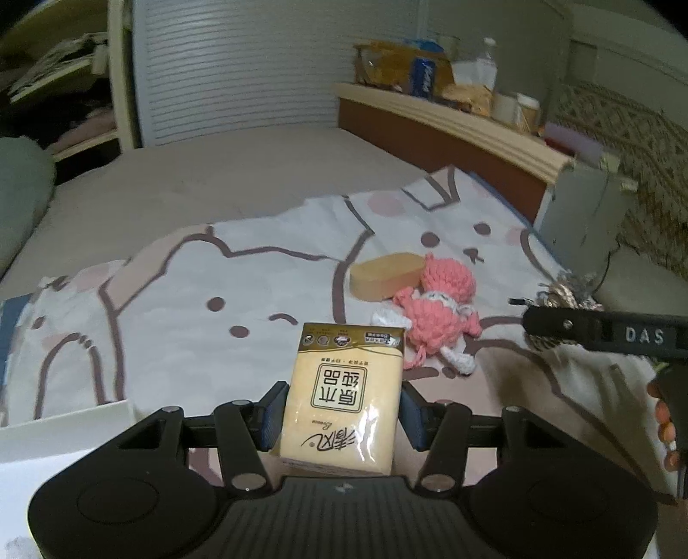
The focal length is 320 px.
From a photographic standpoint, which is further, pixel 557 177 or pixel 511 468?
pixel 557 177

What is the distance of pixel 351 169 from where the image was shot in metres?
0.592

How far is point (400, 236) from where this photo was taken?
0.398 meters

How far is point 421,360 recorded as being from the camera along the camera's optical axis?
0.890 ft

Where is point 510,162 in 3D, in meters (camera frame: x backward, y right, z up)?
(-0.390, 0.247, 0.225)

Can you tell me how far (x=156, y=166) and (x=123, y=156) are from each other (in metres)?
0.204

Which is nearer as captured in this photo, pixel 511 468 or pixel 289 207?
pixel 511 468

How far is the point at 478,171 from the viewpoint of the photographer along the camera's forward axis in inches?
17.98

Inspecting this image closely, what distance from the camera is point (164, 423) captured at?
0.081 m

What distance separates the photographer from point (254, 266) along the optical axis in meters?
0.355

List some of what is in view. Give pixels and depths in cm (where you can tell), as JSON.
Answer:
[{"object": "cat-print blanket", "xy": [194, 293], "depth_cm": 32.0}, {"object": "headboard shelf", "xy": [452, 125], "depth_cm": 46.9}, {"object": "pink knitted doll", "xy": [439, 310], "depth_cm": 26.3}, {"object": "oval wooden box", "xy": [385, 275], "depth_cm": 31.9}, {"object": "yellow tissue pack", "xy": [344, 383], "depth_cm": 13.7}, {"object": "white box", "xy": [65, 426]}]

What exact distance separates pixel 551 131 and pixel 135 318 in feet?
2.368

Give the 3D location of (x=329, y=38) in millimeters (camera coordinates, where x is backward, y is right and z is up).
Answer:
(-714, -43, 850)

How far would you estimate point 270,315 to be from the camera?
30.6 cm

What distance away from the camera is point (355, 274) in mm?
321

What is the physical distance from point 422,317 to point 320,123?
908 millimetres

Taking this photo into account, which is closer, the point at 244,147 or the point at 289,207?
the point at 289,207

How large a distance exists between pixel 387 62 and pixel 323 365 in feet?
2.759
